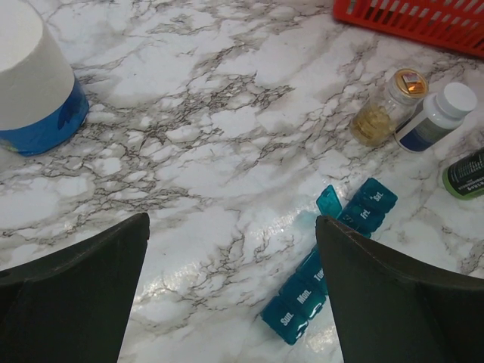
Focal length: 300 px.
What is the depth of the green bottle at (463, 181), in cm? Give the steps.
Real size: about 5.2 cm
Edge pixels: (463, 158), (463, 199)
Apparent size = 199 - 158 = 41 px
Distance = focal length * real size / apparent size = 300 * 5.2 / 41 = 38.0 cm
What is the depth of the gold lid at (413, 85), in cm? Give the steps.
Real size: about 3.9 cm
Edge pixels: (398, 70), (424, 96)
Apparent size = sqrt((424 - 398)^2 + (96 - 70)^2) = 37 px
Distance = focal length * real size / apparent size = 300 * 3.9 / 37 = 31.6 cm
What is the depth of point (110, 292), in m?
0.109
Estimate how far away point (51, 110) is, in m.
0.293
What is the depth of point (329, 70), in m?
0.426
